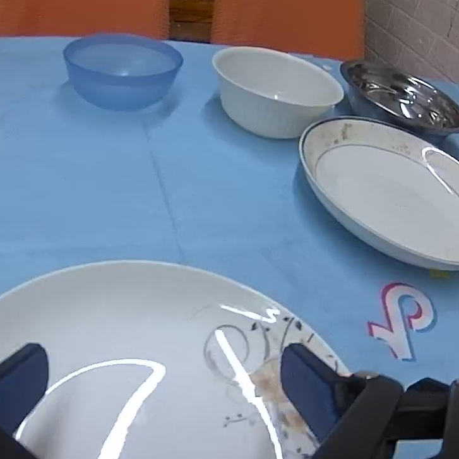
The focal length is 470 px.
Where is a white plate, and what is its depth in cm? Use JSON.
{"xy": [393, 189], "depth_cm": 35.9}
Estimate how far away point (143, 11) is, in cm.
82.8
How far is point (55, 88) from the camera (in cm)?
39.6
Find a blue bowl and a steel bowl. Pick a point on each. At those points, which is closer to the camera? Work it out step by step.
Blue bowl: at (143, 77), depth: about 34.3 cm
Steel bowl: at (396, 89), depth: about 45.5 cm
Comparison: 34.3 < 45.5
Closer: blue bowl
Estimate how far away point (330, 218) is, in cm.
31.9
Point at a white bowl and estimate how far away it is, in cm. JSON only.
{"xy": [284, 83], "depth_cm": 42.3}
